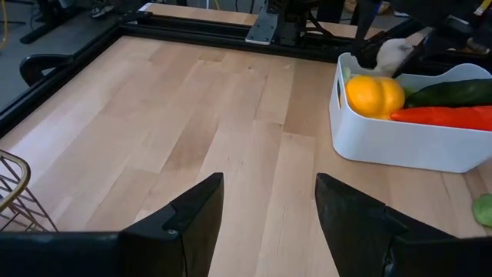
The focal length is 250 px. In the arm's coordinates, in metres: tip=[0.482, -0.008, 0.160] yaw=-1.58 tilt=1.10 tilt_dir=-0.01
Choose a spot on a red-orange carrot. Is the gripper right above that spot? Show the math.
Red-orange carrot: pixel (472, 118)
Going straight down, the gripper lands: below the image
Offset right in the image ≈ 0.231 m
Offset up in the image ≈ 0.138 m
Image right, in the arm's axes = (cos(yaw), sin(yaw)) = (cos(-1.58), sin(-1.58)) = (-0.009, -1.000)
Image up, in the arm's axes = (-sin(yaw), cos(yaw)) = (1.000, -0.009)
Move = offset right * image right + offset up * image up = 0.231 * (-0.009, -1.000) + 0.138 * (1.000, -0.009) = (0.136, -0.232) m
Goal = tip + move = (0.482, -0.008) + (0.136, -0.232) = (0.618, -0.240) m
Length of the move = sqrt(0.136^2 + (-0.232)^2) = 0.269 m
Lined up (within 0.02 m)? 0.269 >= 0.02, so no
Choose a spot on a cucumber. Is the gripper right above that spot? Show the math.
Cucumber: pixel (463, 93)
Going straight down, the gripper lands: below the image
Offset right in the image ≈ 0.235 m
Offset up in the image ≈ 0.171 m
Image right, in the arm's axes = (cos(yaw), sin(yaw)) = (cos(-1.58), sin(-1.58)) = (-0.009, -1.000)
Image up, in the arm's axes = (-sin(yaw), cos(yaw)) = (1.000, -0.009)
Move = offset right * image right + offset up * image up = 0.235 * (-0.009, -1.000) + 0.171 * (1.000, -0.009) = (0.169, -0.237) m
Goal = tip + move = (0.482, -0.008) + (0.169, -0.237) = (0.651, -0.245) m
Length of the move = sqrt(0.169^2 + (-0.237)^2) = 0.291 m
Lined up (within 0.02 m)? 0.291 >= 0.02, so no
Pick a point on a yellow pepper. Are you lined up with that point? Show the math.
Yellow pepper: pixel (374, 92)
Going straight down, the gripper lands: below the image
Offset right in the image ≈ 0.133 m
Offset up in the image ≈ 0.170 m
Image right, in the arm's axes = (cos(yaw), sin(yaw)) = (cos(-1.58), sin(-1.58)) = (-0.009, -1.000)
Image up, in the arm's axes = (-sin(yaw), cos(yaw)) = (1.000, -0.009)
Move = offset right * image right + offset up * image up = 0.133 * (-0.009, -1.000) + 0.170 * (1.000, -0.009) = (0.169, -0.135) m
Goal = tip + move = (0.482, -0.008) + (0.169, -0.135) = (0.651, -0.143) m
Length of the move = sqrt(0.169^2 + (-0.135)^2) = 0.216 m
Lined up (within 0.02 m)? 0.216 >= 0.02, so no
